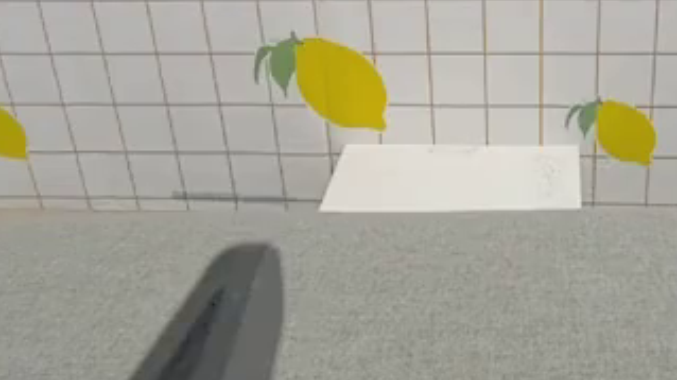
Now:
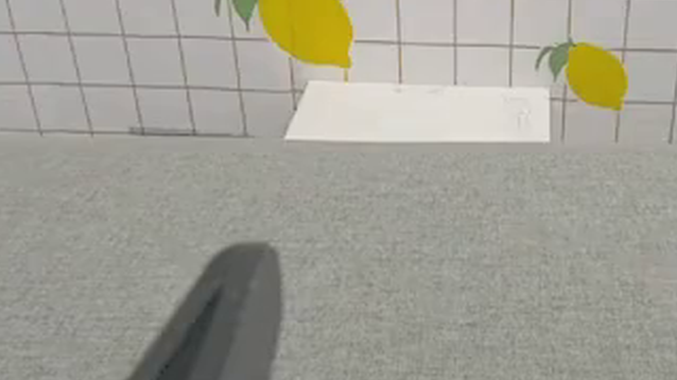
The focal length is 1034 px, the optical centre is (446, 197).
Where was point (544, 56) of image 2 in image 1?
[573, 114]
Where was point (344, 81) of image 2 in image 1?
[380, 143]
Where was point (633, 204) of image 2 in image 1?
[658, 272]
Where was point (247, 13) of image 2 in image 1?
[285, 81]
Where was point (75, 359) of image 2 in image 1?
out of view
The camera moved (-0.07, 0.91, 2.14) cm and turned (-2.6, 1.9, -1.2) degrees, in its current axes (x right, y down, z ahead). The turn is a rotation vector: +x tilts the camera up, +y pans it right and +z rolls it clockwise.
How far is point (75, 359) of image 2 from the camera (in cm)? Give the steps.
Same point in image 1: out of view, so can't triangulate
Estimated depth ≈ 29.4 cm
